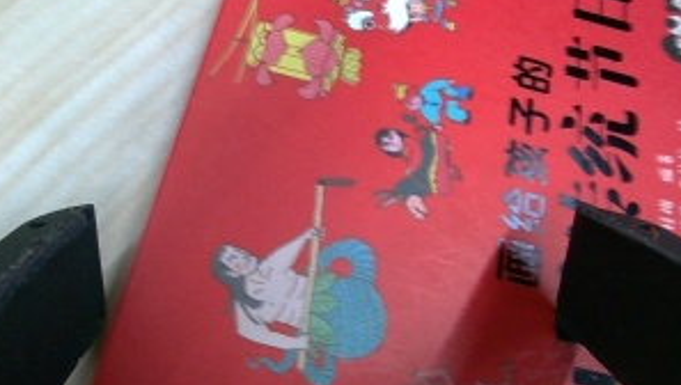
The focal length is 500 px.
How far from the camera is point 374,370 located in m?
0.09

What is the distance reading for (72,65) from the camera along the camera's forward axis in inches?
4.37

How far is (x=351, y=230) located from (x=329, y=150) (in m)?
0.02

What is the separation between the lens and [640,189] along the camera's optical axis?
11.2 centimetres

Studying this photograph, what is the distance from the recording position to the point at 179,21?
12.0cm

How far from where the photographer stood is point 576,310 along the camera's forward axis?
0.09 m

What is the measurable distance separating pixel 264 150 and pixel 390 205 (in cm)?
2.7

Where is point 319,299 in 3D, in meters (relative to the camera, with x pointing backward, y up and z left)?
(-0.090, -0.019, 0.004)

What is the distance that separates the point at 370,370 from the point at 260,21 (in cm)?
7.5

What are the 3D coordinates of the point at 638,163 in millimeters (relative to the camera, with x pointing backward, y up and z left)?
(-114, 6, -63)

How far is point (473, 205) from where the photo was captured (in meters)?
0.10

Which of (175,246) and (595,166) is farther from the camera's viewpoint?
(595,166)

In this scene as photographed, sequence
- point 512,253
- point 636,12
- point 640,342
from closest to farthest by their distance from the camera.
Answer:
point 640,342 < point 512,253 < point 636,12

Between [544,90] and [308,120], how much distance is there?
0.06 metres

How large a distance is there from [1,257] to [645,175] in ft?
0.40

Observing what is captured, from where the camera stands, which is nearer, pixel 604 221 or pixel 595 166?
pixel 604 221

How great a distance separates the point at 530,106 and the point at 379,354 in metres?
0.06

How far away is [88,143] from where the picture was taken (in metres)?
0.11

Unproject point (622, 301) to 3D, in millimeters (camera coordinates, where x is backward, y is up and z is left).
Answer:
(-82, -17, -43)

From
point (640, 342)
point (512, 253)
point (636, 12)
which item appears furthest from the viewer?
point (636, 12)

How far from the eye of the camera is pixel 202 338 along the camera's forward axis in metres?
0.08

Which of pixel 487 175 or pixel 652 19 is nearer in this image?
pixel 487 175

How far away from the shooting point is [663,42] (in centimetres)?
13.2
